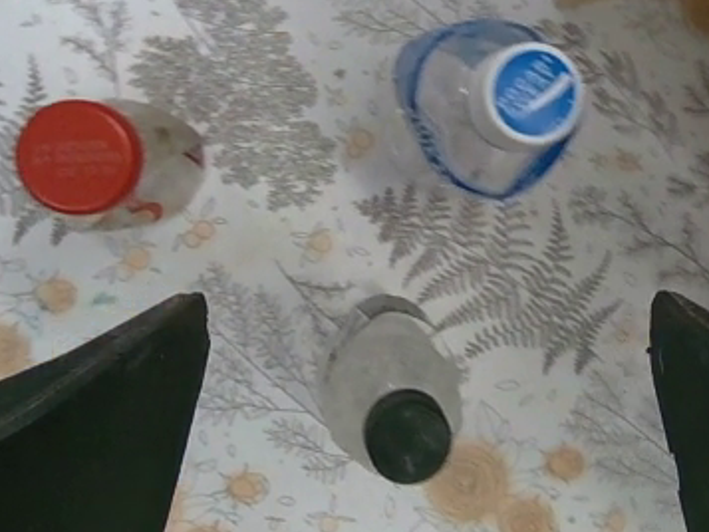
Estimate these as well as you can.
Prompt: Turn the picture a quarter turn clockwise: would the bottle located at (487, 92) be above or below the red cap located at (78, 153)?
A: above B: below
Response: B: below

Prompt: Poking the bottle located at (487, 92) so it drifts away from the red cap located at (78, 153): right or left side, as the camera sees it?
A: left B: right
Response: A: left

